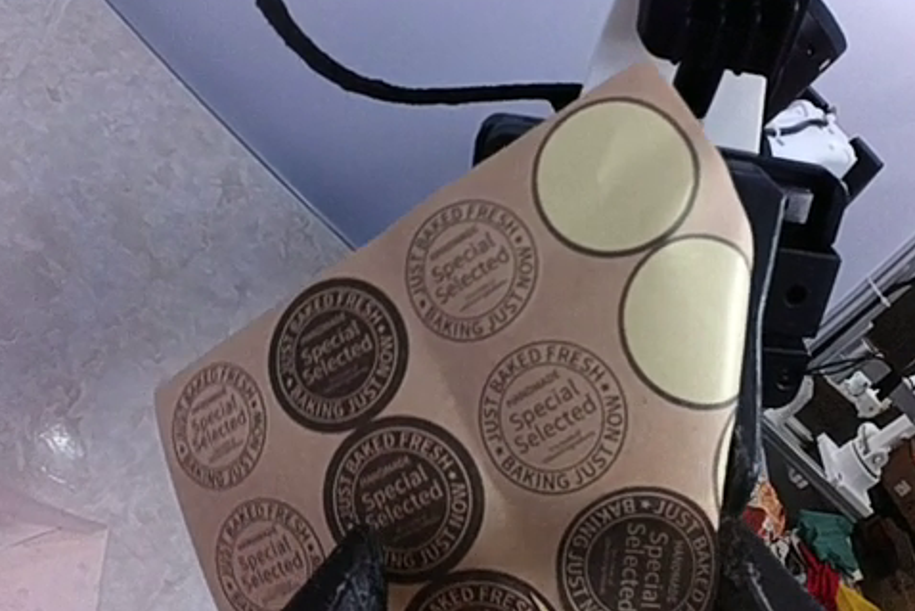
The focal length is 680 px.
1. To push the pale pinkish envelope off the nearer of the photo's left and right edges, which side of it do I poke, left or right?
right
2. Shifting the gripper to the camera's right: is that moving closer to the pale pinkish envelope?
no
